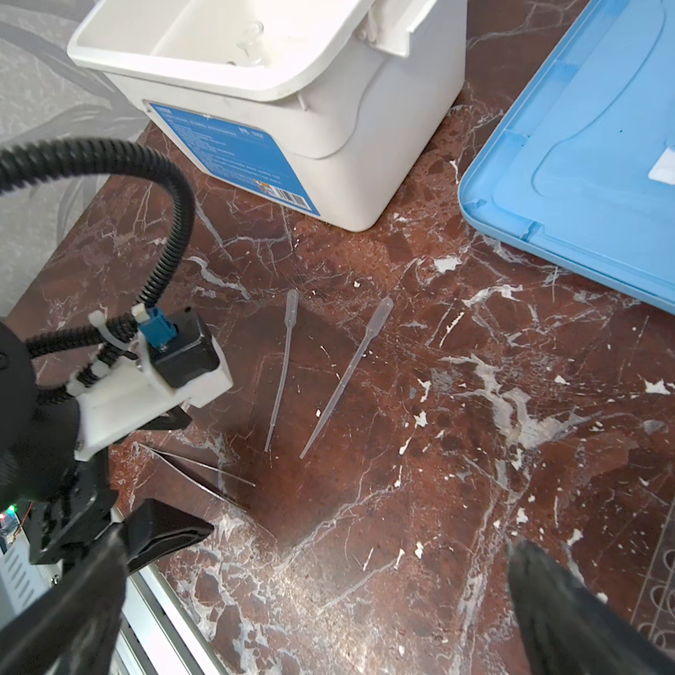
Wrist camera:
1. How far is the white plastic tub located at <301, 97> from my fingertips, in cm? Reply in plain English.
My estimate: 22.7 cm.
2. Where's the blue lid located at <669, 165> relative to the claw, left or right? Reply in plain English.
Right, as far as I can tell.
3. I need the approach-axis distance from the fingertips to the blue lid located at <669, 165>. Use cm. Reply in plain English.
23.0 cm.
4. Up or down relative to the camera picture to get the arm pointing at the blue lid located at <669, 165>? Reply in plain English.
The answer is up.
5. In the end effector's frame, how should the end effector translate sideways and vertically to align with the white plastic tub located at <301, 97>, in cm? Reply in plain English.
Go 0.3 cm to the left and 10.7 cm up.
